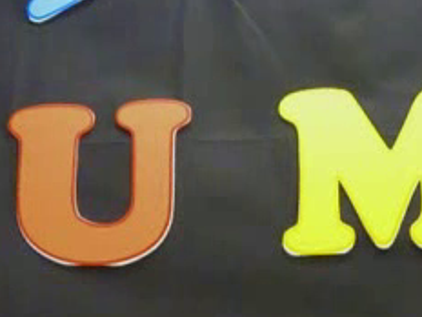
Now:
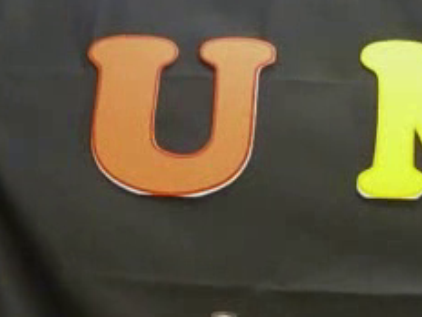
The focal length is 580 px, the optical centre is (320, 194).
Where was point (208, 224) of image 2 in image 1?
[136, 292]
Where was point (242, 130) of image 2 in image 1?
[163, 194]
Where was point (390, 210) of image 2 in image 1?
[319, 266]
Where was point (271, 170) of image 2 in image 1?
[196, 233]
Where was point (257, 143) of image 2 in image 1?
[178, 206]
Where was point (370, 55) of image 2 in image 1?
[288, 106]
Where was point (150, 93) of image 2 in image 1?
[70, 163]
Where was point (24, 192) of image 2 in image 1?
out of view
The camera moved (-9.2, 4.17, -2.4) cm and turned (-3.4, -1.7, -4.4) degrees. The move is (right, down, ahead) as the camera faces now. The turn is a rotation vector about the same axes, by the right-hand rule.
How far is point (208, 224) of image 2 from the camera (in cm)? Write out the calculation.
Match in image 1: (136, 292)
Lens distortion: too large to triangulate
Depth: about 88.6 cm
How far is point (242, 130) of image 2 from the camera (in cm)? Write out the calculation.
Match in image 1: (163, 194)
Lens distortion: too large to triangulate
Depth: about 90.3 cm
